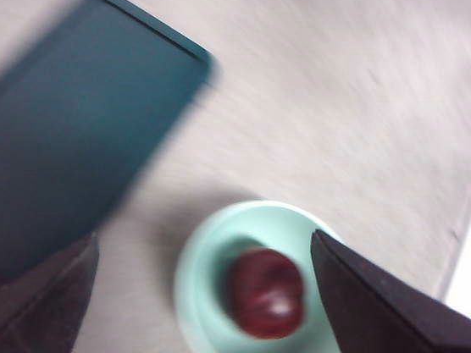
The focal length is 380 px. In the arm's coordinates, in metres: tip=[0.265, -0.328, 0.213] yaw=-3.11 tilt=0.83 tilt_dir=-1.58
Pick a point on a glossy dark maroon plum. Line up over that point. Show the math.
Glossy dark maroon plum: pixel (264, 284)
Spot straight below the gripper: (198, 302)
Gap right in the image ≈ 0.042 m
Gap up in the image ≈ 0.005 m
Image right, in the arm's axes = (cos(yaw), sin(yaw)) = (cos(-3.11), sin(-3.11)) = (-1.000, -0.032)
Image up, in the arm's axes = (-sin(yaw), cos(yaw)) = (0.032, -1.000)
Move = gap right · image right + gap up · image up = 0.042 · (-1.000, -0.032) + 0.005 · (0.032, -1.000) = (-0.042, -0.006) m
Goal = tip + move = (0.265, -0.328) + (-0.042, -0.006) = (0.223, -0.334) m
Length of the move = √((-0.042)² + (-0.006)²) = 0.042 m
Lined up already (within 0.02 m)? 0.042 ≥ 0.02, so no
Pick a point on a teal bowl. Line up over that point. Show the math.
Teal bowl: pixel (279, 226)
Spot straight below the gripper: (198, 302)
Gap right in the image ≈ 0.066 m
Gap up in the image ≈ 0.055 m
Image right, in the arm's axes = (cos(yaw), sin(yaw)) = (cos(-3.11), sin(-3.11)) = (-1.000, -0.032)
Image up, in the arm's axes = (-sin(yaw), cos(yaw)) = (0.032, -1.000)
Move = gap right · image right + gap up · image up = 0.066 · (-1.000, -0.032) + 0.055 · (0.032, -1.000) = (-0.064, -0.057) m
Goal = tip + move = (0.265, -0.328) + (-0.064, -0.057) = (0.201, -0.385) m
Length of the move = √((-0.064)² + (-0.057)²) = 0.086 m
Lined up already (within 0.02 m)? 0.086 ≥ 0.02, so no
